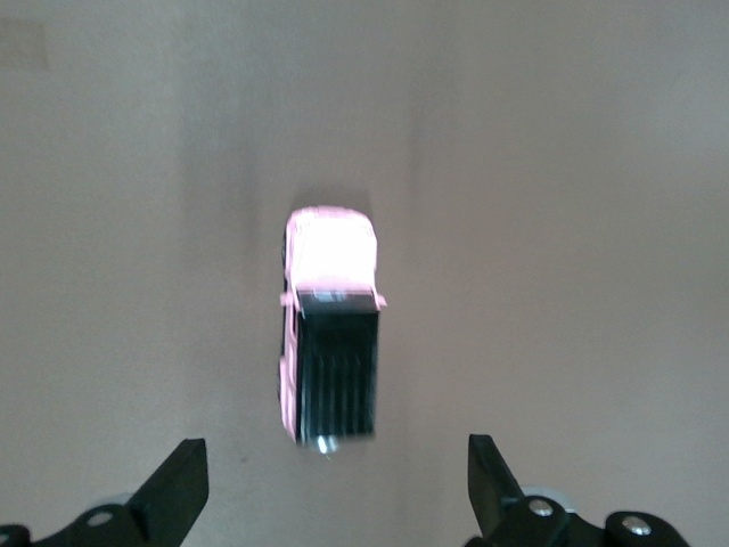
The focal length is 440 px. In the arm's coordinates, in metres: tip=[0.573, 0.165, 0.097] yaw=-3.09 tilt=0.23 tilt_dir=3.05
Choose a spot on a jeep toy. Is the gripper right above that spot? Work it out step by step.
Jeep toy: at (328, 342)
Spot straight below the gripper: (324, 399)
Error right in the picture ~ 0.002 m
Error up in the picture ~ 0.027 m
Picture right, in the arm's axes = (cos(yaw), sin(yaw)) = (cos(-3.09), sin(-3.09)) = (-0.999, -0.052)
Picture up, in the arm's axes = (-sin(yaw), cos(yaw)) = (0.052, -0.999)
Move = error right * picture right + error up * picture up = 0.002 * (-0.999, -0.052) + 0.027 * (0.052, -0.999) = (-0.001, -0.027) m
Goal = tip + move = (0.573, 0.165) + (-0.001, -0.027) = (0.572, 0.138) m
Length of the move = sqrt((-0.001)**2 + (-0.027)**2) = 0.027 m
Lined up (within 0.02 m)? 0.027 >= 0.02, so no
